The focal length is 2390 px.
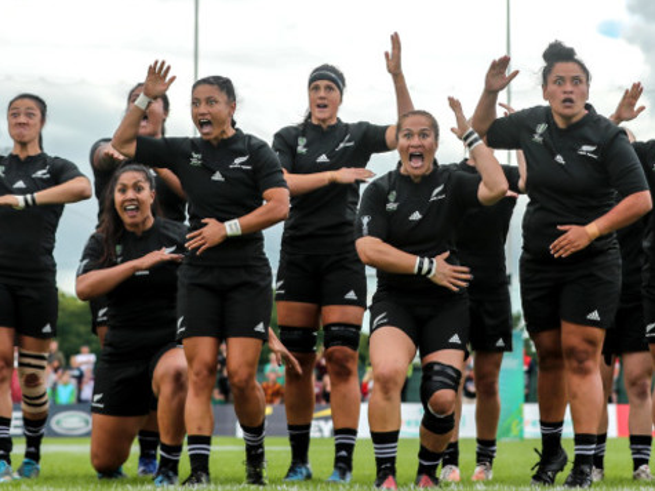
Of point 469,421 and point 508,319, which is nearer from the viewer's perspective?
point 508,319

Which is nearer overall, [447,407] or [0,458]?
[447,407]

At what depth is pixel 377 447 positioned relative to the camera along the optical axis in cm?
1462

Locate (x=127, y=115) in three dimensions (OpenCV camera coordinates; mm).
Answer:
(-1262, -823, 15113)

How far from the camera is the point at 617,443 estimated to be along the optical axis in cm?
3754

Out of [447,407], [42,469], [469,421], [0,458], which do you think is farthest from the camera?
[469,421]

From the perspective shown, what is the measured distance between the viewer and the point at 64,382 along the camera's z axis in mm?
52202

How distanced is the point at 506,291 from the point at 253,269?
3480 millimetres

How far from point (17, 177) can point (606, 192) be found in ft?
16.9

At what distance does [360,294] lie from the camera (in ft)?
55.6

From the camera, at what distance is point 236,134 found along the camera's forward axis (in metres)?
15.5

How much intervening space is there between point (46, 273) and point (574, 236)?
542 cm

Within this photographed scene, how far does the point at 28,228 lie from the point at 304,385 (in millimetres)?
2546

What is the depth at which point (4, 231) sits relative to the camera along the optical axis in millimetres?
17938

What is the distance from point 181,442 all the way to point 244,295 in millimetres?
1028

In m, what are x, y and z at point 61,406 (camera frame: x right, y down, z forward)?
(-5.20, 3.14, 46.79)

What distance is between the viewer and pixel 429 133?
15.1 meters

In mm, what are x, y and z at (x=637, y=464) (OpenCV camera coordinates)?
(2250, 1585, 17288)

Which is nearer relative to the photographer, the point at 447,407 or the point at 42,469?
the point at 447,407

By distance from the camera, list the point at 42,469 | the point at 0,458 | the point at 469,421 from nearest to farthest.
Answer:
the point at 0,458
the point at 42,469
the point at 469,421

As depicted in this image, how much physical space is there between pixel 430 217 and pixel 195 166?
1542mm

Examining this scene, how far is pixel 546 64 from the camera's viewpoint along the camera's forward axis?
15.3m

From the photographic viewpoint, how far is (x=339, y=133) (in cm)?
1763
